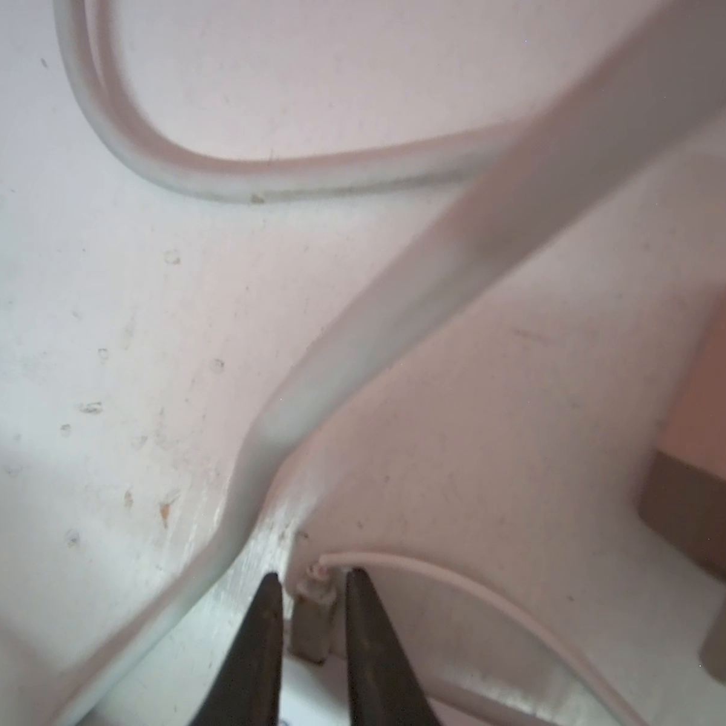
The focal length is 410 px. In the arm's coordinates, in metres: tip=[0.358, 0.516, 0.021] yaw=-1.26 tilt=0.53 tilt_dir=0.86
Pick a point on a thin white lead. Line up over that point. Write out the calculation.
Thin white lead: at (454, 574)
Going straight down, the gripper lands at: (323, 587)
Offset right in the picture: about 0.030 m
Offset up in the picture: about 0.006 m
Picture right, in the arm's axes = (cos(yaw), sin(yaw)) = (cos(-1.26), sin(-1.26)) = (0.306, -0.952)
Picture up, in the arm's axes = (-sin(yaw), cos(yaw)) = (0.952, 0.306)
Move = offset right * picture right + offset up * picture up = 0.030 * (0.306, -0.952) + 0.006 * (0.952, 0.306) = (0.015, -0.027) m
New position = tip + move = (0.358, 0.516) + (0.015, -0.027) = (0.373, 0.489) m
Distance to move = sqrt(0.015^2 + (-0.027)^2) = 0.031 m
Lined up already (within 0.02 m)? 0.031 >= 0.02, so no
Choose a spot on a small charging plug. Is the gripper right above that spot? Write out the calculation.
Small charging plug: at (313, 618)
Going straight down, the gripper lands at: (323, 587)
Offset right in the picture: about -0.002 m
Offset up in the picture: about -0.008 m
Picture right, in the arm's axes = (cos(yaw), sin(yaw)) = (cos(-1.26), sin(-1.26)) = (0.306, -0.952)
Picture up, in the arm's axes = (-sin(yaw), cos(yaw)) = (0.952, 0.306)
Move = offset right * picture right + offset up * picture up = -0.002 * (0.306, -0.952) + (-0.008) * (0.952, 0.306) = (-0.008, -0.001) m
New position = tip + move = (0.358, 0.516) + (-0.008, -0.001) = (0.350, 0.515) m
Distance to move = sqrt((-0.008)^2 + (-0.001)^2) = 0.008 m
Lined up (within 0.02 m)? 0.008 < 0.02, so yes
